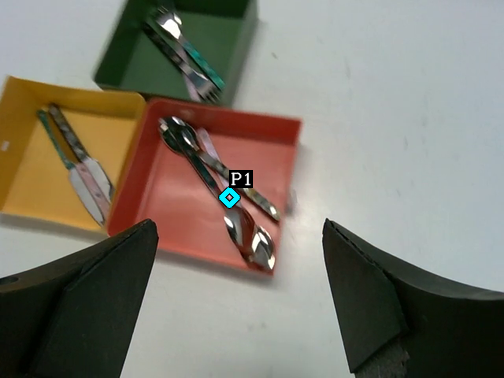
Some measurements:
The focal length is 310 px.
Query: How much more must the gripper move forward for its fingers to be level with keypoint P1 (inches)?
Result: 6.6 inches
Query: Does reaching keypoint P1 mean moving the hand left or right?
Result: left
